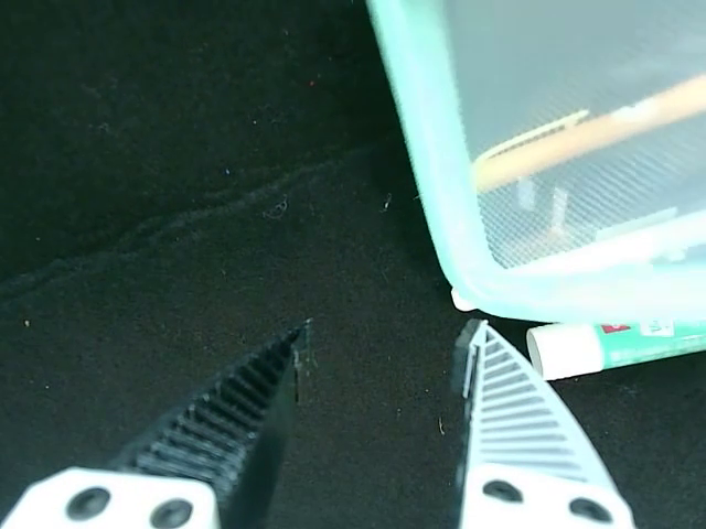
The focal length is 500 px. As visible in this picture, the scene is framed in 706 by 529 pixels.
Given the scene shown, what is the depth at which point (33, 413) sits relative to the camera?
9.01 inches

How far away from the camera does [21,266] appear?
0.715 feet

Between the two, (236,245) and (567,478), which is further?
(236,245)

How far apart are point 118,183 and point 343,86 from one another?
10.3 centimetres

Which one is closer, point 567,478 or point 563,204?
point 567,478

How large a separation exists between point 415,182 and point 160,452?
145 millimetres

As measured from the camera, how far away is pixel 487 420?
9.4 centimetres

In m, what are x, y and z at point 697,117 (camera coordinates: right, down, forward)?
(0.129, -0.055, 0.187)

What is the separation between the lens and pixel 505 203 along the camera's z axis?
0.617 feet

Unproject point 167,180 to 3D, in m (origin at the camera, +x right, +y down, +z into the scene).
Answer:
(-0.078, -0.035, 0.209)

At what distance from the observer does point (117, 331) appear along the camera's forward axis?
0.219 metres

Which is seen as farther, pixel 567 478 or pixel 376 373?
pixel 376 373

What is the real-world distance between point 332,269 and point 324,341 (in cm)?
3.2

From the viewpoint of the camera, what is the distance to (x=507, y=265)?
193mm

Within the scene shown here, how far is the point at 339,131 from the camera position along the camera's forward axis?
20.1cm

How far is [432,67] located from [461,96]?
16 mm

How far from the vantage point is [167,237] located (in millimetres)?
212

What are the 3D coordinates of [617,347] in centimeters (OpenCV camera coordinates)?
(9.9, 3.1, 18.8)

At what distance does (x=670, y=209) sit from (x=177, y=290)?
0.663ft

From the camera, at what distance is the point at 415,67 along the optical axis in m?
0.176

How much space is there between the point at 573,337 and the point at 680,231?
0.059 metres
